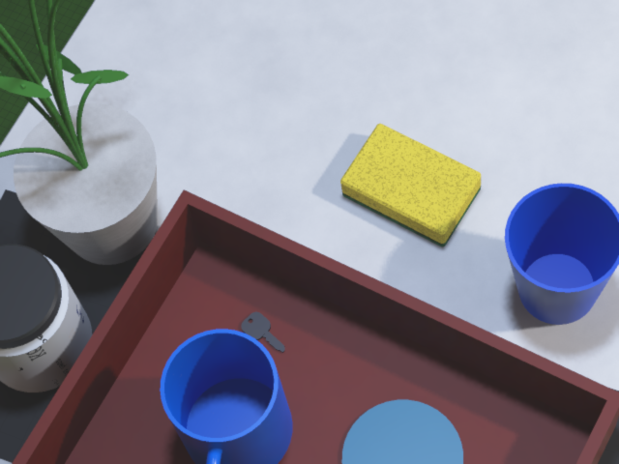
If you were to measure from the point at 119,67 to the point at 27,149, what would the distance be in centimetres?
23.8

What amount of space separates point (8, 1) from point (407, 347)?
1.507 metres

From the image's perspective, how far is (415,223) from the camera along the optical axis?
128.7 cm

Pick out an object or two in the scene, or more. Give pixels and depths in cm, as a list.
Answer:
- key (261, 330): 127.5 cm

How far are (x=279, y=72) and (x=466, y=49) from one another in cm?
16.5

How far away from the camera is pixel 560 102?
1.345 m

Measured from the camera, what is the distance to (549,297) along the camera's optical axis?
1185mm

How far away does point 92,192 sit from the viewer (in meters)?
1.231

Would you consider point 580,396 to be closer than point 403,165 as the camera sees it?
Yes

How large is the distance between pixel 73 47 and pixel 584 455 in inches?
23.34

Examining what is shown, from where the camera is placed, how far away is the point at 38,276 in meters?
1.196

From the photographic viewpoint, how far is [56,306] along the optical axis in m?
1.191

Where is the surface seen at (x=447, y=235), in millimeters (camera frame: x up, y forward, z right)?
(-3, 1286, 113)

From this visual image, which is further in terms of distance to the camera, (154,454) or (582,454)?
(154,454)

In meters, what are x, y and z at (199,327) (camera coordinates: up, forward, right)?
(-0.078, 1.284, -0.090)

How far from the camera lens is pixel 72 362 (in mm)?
1255

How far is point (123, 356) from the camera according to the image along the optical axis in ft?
4.148

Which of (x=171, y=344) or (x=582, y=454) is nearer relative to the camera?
(x=582, y=454)
